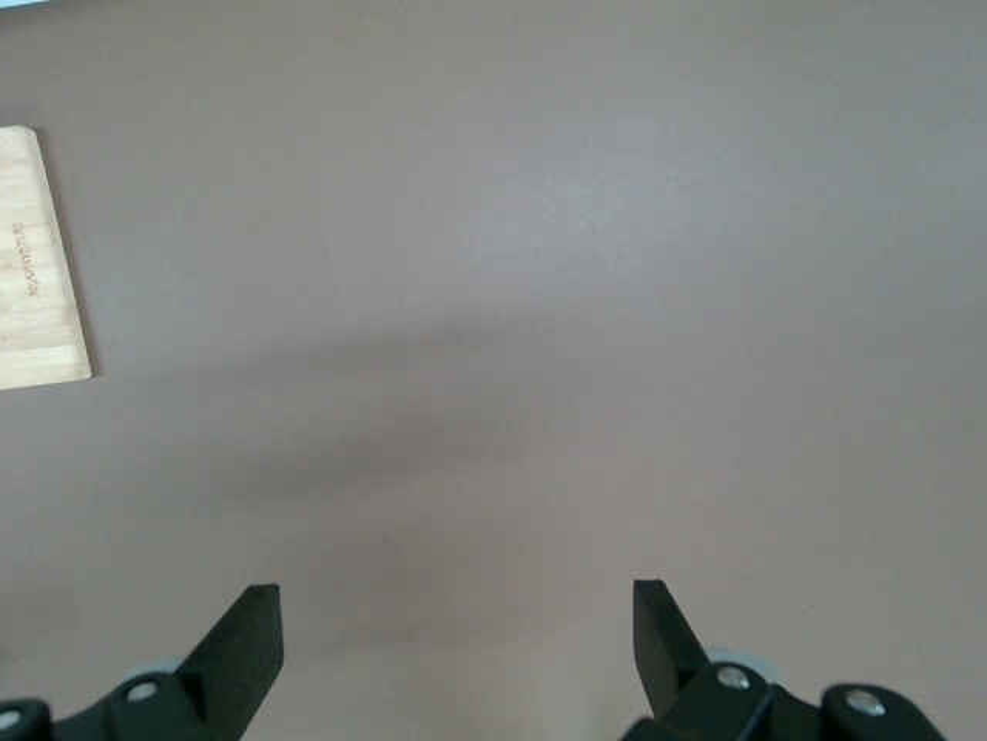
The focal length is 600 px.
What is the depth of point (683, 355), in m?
0.594
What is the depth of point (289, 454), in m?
0.612
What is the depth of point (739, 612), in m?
0.638
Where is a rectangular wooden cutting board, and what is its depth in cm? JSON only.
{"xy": [42, 346], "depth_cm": 57.9}
